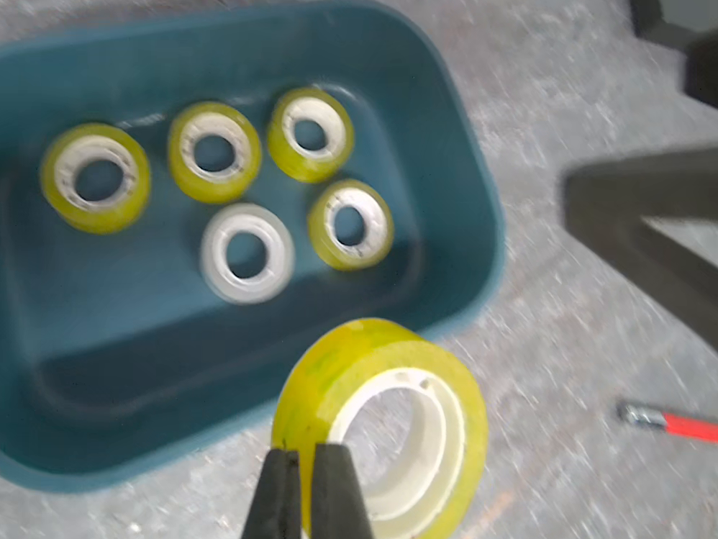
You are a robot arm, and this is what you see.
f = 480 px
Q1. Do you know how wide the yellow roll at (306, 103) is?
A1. 4.9 centimetres

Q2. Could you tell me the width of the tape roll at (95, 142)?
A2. 4.9 centimetres

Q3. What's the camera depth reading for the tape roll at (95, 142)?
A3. 24.2 centimetres

